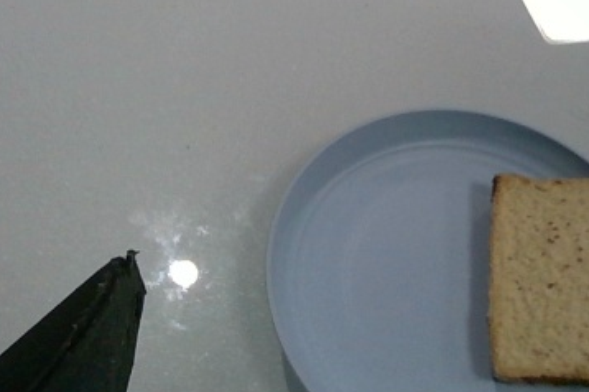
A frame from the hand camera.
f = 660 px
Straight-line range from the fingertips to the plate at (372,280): 24.4 cm.
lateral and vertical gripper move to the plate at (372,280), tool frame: 1.2 cm to the right and 17.5 cm down.
